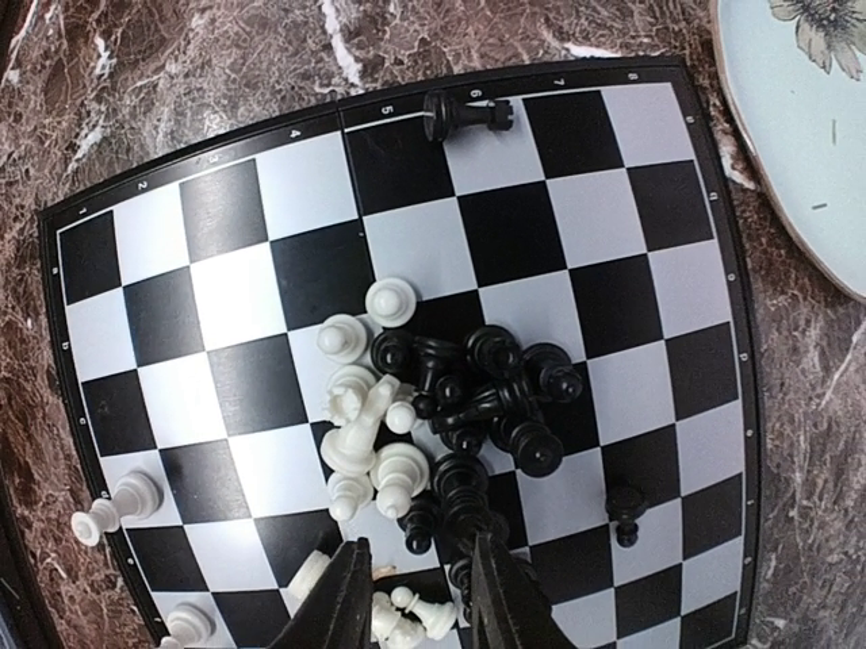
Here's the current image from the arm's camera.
Looking through the wrist camera, the vertical separation between the gripper's forward line and the chessboard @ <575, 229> is 0.05 m up.
To center on the white pawn @ <137, 499>, the arm must translate left.
The side offset from the fingertips to the black pawn @ <627, 500> works out to 0.07 m to the right.
Compared with the fingertips, the chessboard sits off to the side by 0.05 m to the right.
